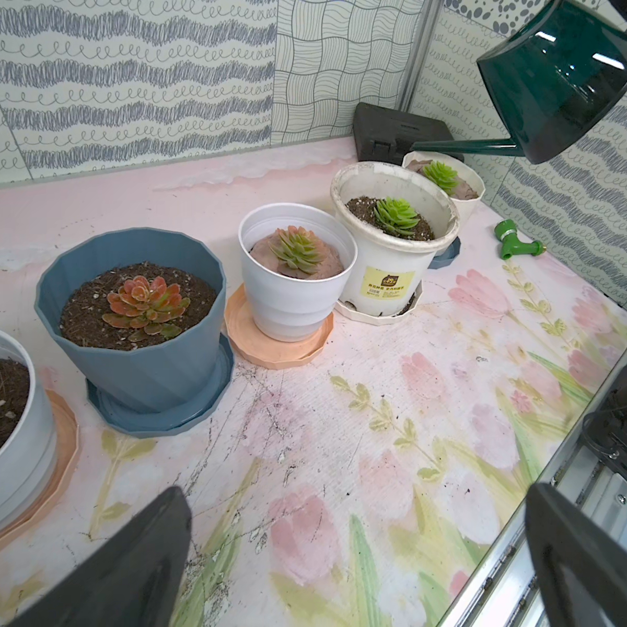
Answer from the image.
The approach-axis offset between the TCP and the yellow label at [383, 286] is 0.349 metres.
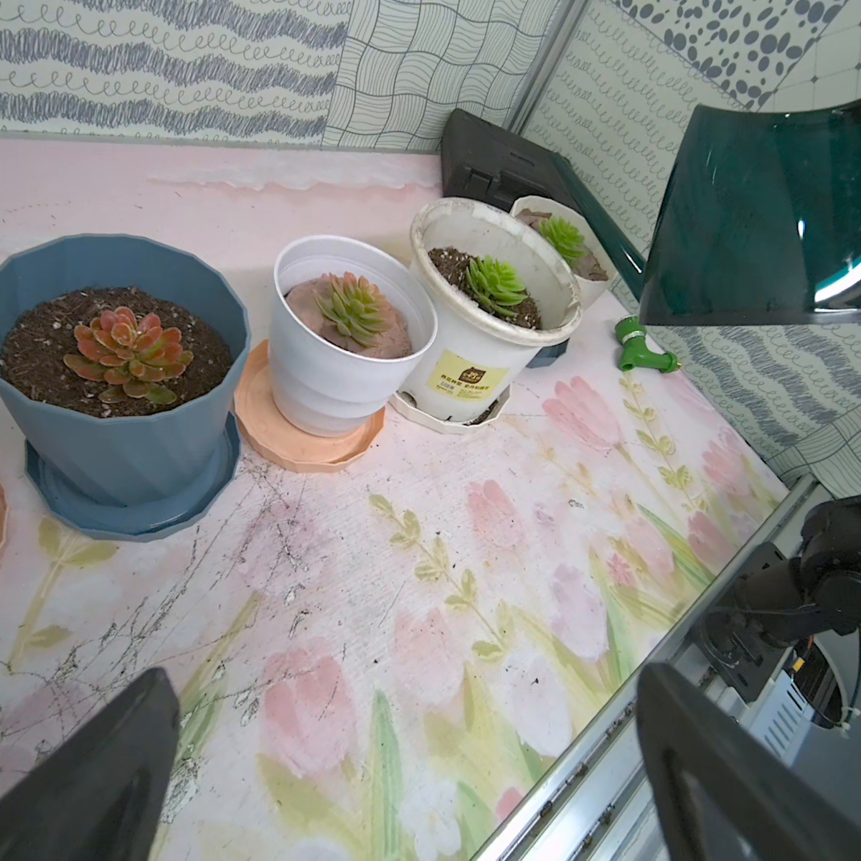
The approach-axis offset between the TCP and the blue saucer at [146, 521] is 0.206 metres.
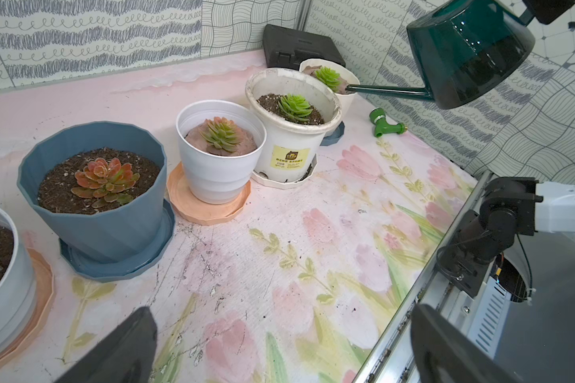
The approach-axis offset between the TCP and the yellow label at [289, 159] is 0.356 metres.
